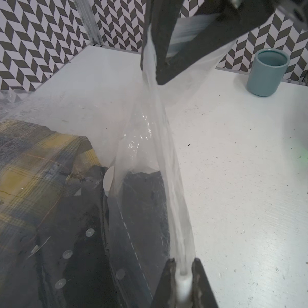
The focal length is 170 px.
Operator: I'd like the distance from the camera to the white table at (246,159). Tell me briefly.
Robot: Along the camera's viewing axis, the white table at (246,159) is 31.2 cm out.
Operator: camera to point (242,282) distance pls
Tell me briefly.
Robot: From the viewpoint of this photo, point (242,282) is 21.9 cm away.
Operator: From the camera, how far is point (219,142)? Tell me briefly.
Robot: Point (219,142) appears at a camera distance of 33.9 cm.
